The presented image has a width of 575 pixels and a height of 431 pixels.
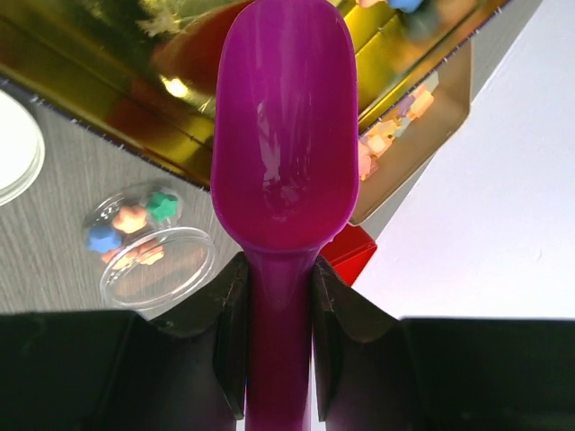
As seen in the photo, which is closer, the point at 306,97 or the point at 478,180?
the point at 306,97

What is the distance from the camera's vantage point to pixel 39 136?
0.183m

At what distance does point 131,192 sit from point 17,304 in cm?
12.7

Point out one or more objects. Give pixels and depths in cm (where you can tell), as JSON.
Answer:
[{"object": "clear cup", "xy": [149, 247]}, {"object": "purple scoop", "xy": [280, 135], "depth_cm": 11.4}]

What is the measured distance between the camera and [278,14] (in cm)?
11.5

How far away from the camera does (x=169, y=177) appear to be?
27.0 cm

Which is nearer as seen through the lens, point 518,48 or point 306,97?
point 306,97

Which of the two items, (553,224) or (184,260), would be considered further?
(553,224)

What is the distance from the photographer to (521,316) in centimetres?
54.1

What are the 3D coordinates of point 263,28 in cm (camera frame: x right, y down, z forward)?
(-0.8, -6.2, 11.5)

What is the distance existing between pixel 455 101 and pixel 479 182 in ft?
0.672

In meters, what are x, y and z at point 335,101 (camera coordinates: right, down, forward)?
(0.016, -0.038, 0.118)

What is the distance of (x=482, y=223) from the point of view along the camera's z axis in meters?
0.555

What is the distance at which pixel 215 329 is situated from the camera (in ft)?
0.215

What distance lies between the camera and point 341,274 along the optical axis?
62.2 centimetres

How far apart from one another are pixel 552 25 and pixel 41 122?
0.555 metres

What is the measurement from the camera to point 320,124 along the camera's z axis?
117 mm

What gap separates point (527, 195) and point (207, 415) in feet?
1.843
